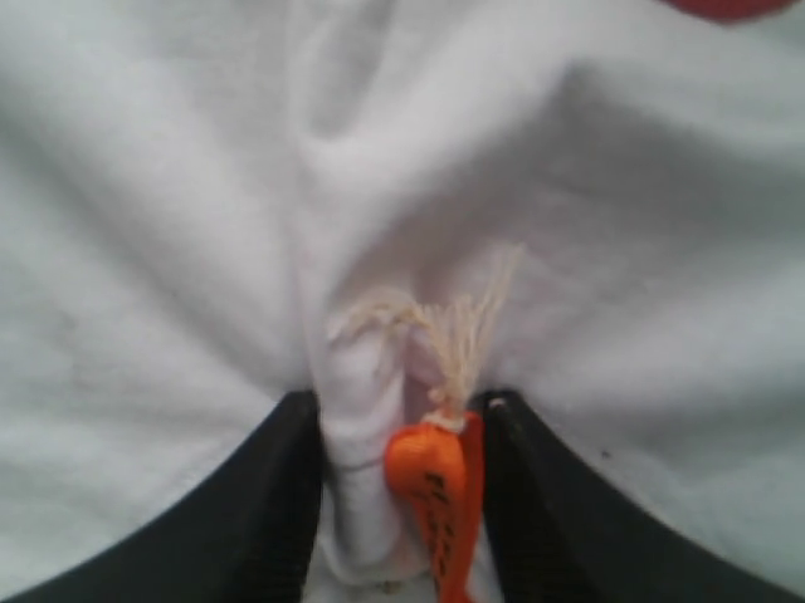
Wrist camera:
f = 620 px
(1) What's the move from fingertips to the white t-shirt at <165, 225>, per gripper axis? (in cm) Count right and down and forward as positive.
Solution: -4.2, -4.2, +0.2
(2) Estimate depth: the small orange tag at <433, 495>. (in cm)
Solution: 10.5
(3) I need to line up with the small orange tag at <433, 495>. How far sideways? (in cm) Positive means right.
Solution: +0.4
